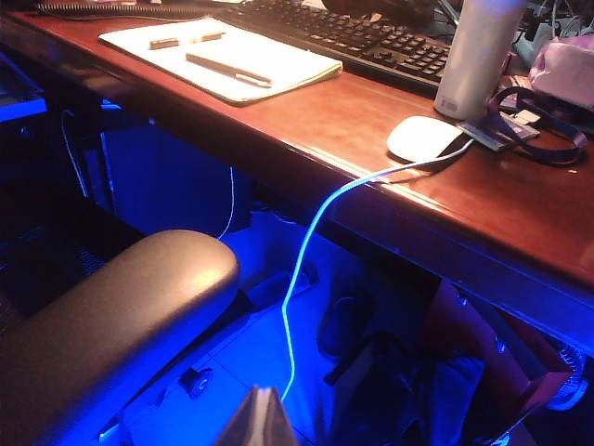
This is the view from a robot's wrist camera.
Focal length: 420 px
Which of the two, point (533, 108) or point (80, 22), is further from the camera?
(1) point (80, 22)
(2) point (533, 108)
1
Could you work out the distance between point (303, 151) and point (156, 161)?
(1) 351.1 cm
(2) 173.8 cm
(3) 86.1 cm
3
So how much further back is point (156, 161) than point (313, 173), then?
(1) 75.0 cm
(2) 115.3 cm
1
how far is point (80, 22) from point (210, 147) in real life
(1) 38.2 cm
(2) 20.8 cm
1
